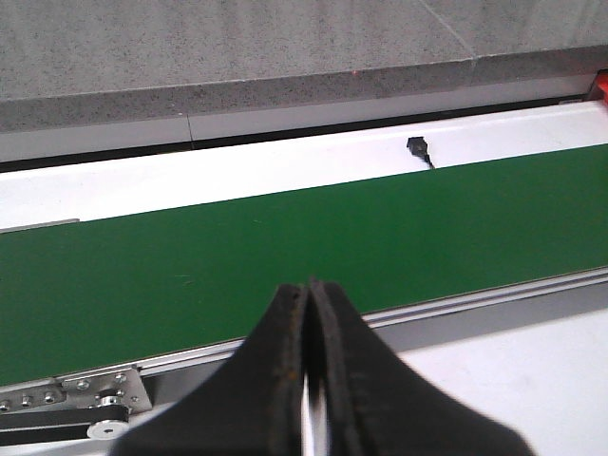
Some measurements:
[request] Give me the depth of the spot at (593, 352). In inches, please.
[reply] 16
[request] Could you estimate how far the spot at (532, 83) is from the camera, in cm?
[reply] 67
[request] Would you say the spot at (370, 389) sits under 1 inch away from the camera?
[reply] Nope
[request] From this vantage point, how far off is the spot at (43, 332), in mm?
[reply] 345
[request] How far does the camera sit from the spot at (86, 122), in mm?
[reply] 552
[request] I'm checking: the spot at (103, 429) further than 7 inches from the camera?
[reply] Yep
